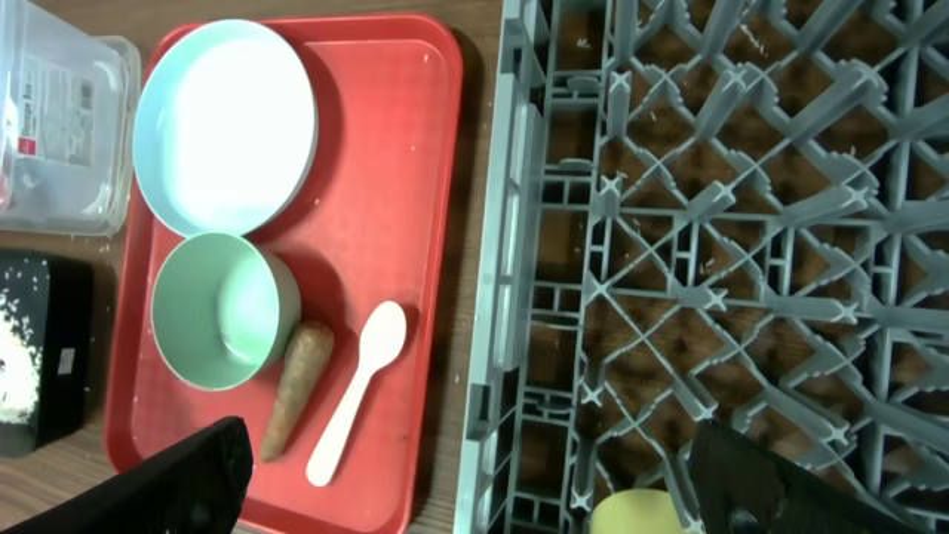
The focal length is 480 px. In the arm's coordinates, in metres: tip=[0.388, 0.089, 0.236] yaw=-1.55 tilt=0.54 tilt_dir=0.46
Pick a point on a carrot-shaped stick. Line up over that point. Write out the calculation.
Carrot-shaped stick: at (312, 341)
Going straight down, the gripper lands at: (558, 338)
Gap right in the picture ≈ -0.175 m
Gap up in the picture ≈ -0.005 m
Picture right, in the arm's axes = (cos(yaw), sin(yaw)) = (cos(-1.55), sin(-1.55)) = (0.021, -1.000)
Picture up, in the arm's axes = (-sin(yaw), cos(yaw)) = (1.000, 0.021)
Move = gap right × picture right + gap up × picture up = -0.175 × (0.021, -1.000) + (-0.005) × (1.000, 0.021) = (-0.009, 0.175) m
Goal = tip + move = (0.388, 0.089) + (-0.009, 0.175) = (0.379, 0.264) m
Distance to move = √((-0.009)² + 0.175²) = 0.175 m
Lined up to begin with (within 0.02 m)? 0.175 ≥ 0.02, so no
